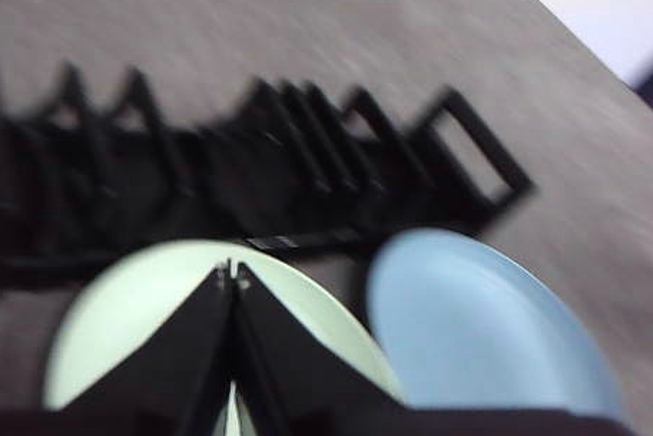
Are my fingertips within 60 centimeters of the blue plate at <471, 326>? yes
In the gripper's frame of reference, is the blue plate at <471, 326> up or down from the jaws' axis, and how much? down 21 centimeters
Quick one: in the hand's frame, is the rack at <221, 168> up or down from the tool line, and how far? down 10 centimeters
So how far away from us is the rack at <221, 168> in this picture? 47 centimeters
